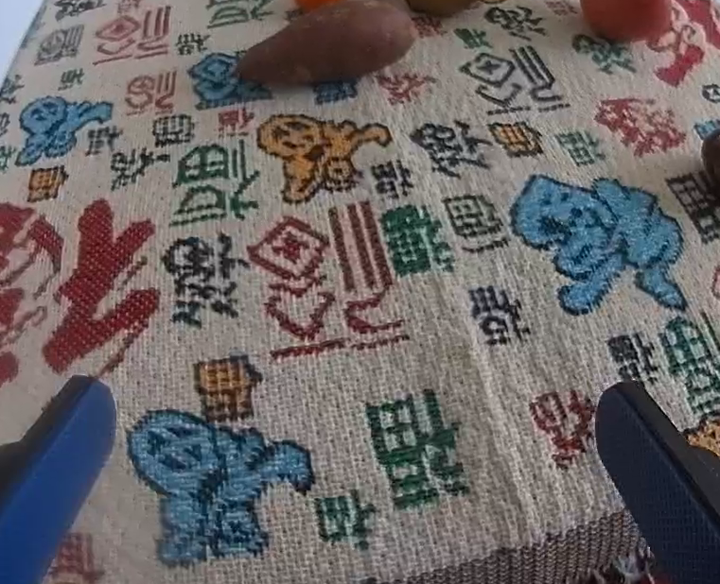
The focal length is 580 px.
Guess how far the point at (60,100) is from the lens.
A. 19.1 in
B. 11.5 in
B
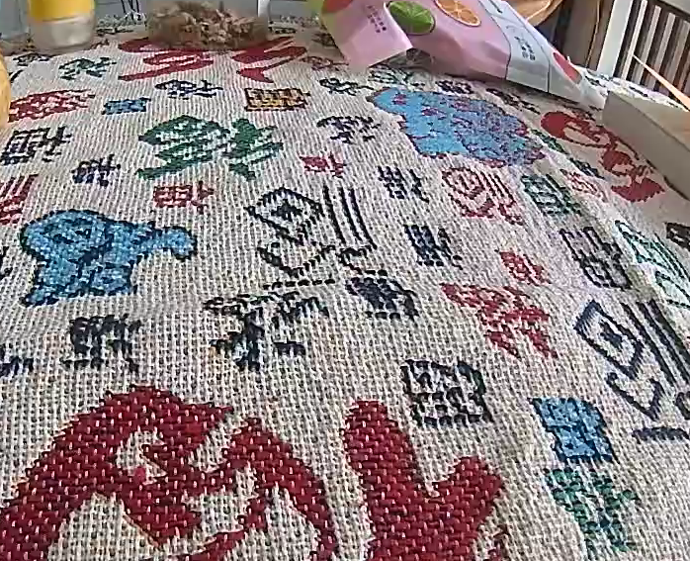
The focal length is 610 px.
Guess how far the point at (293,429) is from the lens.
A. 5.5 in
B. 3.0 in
A
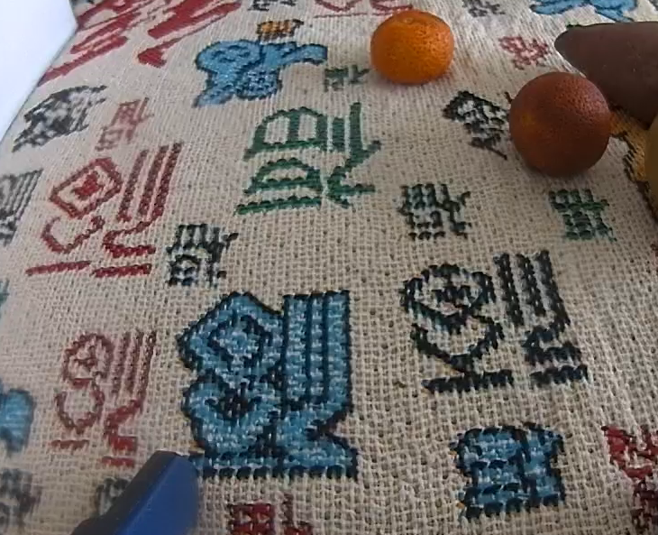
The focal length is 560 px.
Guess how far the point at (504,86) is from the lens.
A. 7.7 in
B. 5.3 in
A
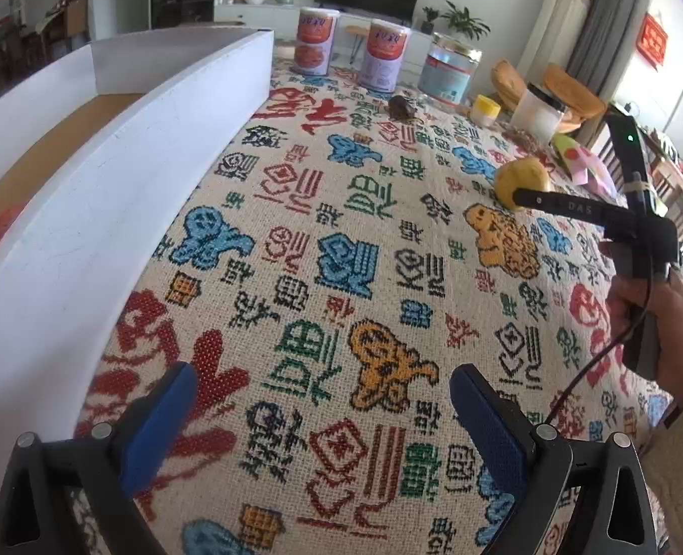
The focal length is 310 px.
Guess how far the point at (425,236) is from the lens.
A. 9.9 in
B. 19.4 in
A
